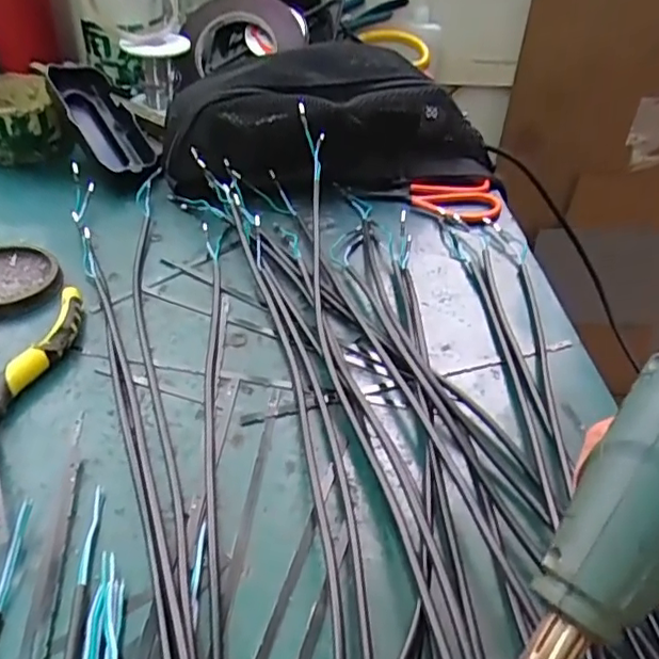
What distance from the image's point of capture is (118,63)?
59.6 cm

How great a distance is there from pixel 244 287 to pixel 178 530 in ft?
0.60

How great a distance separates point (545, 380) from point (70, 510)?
0.889 feet

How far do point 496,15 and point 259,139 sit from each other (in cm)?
31.9

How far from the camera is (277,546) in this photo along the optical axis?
0.28 metres

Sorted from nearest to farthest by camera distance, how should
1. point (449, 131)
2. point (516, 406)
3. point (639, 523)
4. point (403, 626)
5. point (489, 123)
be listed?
point (639, 523) → point (403, 626) → point (516, 406) → point (449, 131) → point (489, 123)

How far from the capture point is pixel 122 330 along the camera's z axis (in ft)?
1.25

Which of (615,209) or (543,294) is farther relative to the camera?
(615,209)

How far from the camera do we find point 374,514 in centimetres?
29.7

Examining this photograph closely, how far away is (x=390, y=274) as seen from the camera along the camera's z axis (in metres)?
0.44

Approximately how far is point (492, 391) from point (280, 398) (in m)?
0.12

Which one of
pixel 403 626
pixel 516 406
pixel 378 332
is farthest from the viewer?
pixel 378 332

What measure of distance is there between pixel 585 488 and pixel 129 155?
452 mm

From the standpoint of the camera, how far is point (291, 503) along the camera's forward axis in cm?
29.6

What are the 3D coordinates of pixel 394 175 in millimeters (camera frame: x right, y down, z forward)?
(52, -124, 505)

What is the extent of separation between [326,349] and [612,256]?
23.20 inches

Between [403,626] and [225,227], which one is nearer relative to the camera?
[403,626]

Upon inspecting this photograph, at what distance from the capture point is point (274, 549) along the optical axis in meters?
0.28

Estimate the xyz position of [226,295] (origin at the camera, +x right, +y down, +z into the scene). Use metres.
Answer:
(-0.067, -0.022, 0.409)

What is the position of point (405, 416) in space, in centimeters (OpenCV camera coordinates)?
(4.3, 4.9, 34.7)

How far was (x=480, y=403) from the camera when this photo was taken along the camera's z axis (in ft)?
1.16

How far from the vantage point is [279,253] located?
0.44 meters

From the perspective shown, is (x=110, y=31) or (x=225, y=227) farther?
(x=110, y=31)
